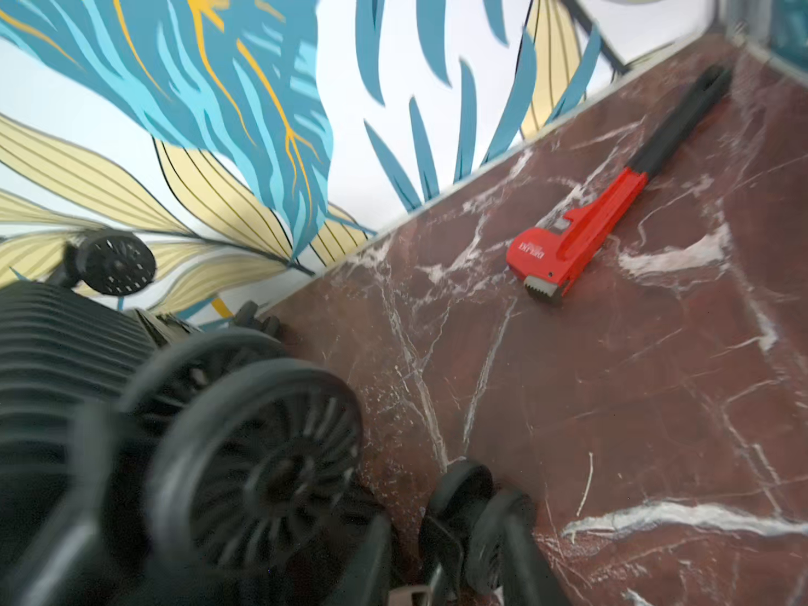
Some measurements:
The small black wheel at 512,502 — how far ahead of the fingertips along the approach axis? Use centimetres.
8.3 cm forward.
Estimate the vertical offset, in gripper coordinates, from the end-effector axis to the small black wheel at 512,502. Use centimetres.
9.0 cm down.
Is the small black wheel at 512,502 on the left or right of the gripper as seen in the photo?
Right!
